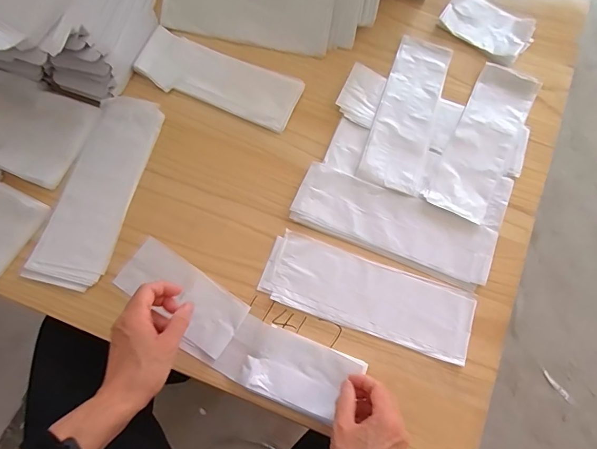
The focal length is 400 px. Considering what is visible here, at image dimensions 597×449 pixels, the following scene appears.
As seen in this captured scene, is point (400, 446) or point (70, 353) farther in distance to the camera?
point (70, 353)

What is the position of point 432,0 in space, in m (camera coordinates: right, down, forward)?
(0.209, -0.348, 0.620)

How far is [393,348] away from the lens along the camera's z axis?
0.473 m

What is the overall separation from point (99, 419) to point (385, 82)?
52.6cm

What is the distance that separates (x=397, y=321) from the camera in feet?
1.577

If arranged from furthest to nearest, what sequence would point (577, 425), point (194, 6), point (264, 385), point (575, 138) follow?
point (575, 138)
point (577, 425)
point (194, 6)
point (264, 385)

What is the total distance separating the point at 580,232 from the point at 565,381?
0.357m

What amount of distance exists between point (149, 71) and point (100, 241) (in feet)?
0.795

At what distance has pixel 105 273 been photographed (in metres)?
0.490

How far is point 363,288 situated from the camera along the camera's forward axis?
19.36 inches

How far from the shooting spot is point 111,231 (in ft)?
1.649

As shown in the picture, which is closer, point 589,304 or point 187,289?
point 187,289

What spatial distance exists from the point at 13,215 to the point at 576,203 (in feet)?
3.764

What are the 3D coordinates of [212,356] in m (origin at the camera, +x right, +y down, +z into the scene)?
(-0.101, 0.156, 0.464)

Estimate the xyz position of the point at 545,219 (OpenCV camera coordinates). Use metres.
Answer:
(0.613, -0.011, 0.972)

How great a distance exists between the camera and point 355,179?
52.7 cm

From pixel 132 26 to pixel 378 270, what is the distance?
451mm

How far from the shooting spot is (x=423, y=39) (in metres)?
0.596

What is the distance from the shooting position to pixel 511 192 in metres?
0.521

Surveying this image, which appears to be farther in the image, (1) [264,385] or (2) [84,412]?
(1) [264,385]

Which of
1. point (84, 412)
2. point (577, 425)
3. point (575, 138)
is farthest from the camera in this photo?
point (575, 138)

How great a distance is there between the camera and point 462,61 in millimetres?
583

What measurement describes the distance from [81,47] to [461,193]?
1.626 feet
